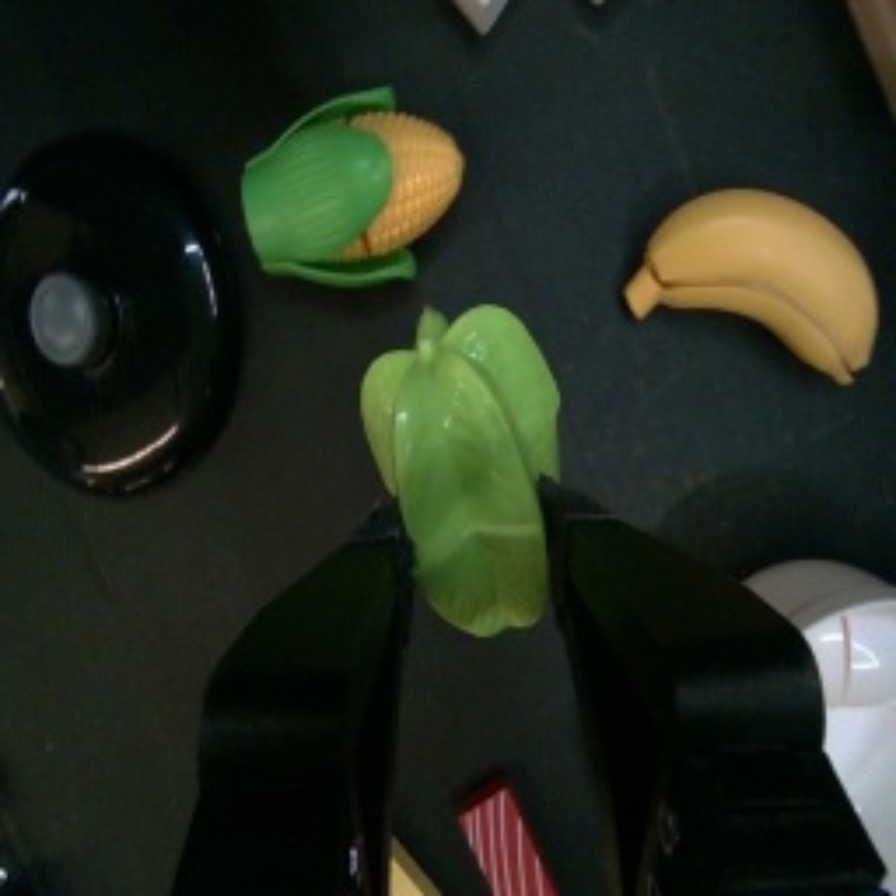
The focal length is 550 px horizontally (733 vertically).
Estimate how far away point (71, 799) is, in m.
0.26
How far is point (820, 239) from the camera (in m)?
0.20
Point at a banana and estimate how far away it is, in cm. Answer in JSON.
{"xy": [764, 274], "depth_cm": 19.9}
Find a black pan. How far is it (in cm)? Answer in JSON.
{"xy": [103, 309], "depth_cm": 20.9}
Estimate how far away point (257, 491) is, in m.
0.24
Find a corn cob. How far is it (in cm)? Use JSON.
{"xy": [355, 183], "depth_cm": 18.2}
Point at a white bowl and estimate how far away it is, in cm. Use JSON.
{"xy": [841, 649], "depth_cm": 19.4}
